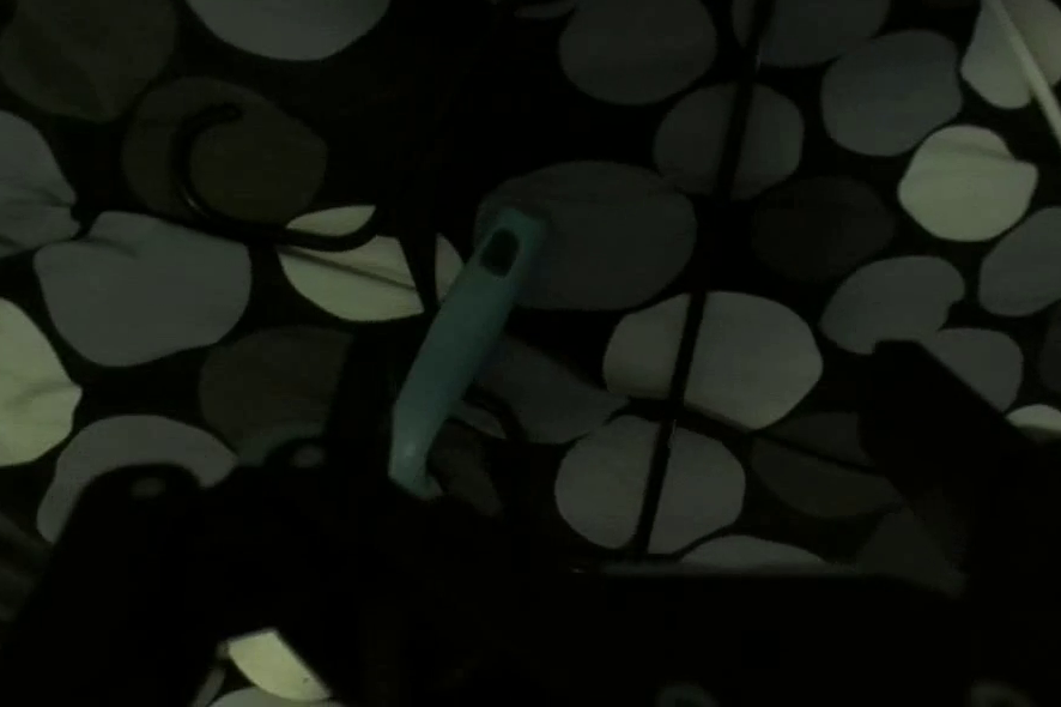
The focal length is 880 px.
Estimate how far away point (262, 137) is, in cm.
36.7
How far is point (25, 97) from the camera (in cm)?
36.6
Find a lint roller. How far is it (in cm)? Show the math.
Pixel: (464, 360)
Endpoints: (428, 333), (488, 360)
Size in the image = √((488 - 428)² + (360 - 333)²) = 66 px
Real size ≈ 2.8 cm
Distance = focal length × real size / size in the image = 880 × 2.8 / 66 = 37.3 cm
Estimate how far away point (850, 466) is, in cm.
40.1
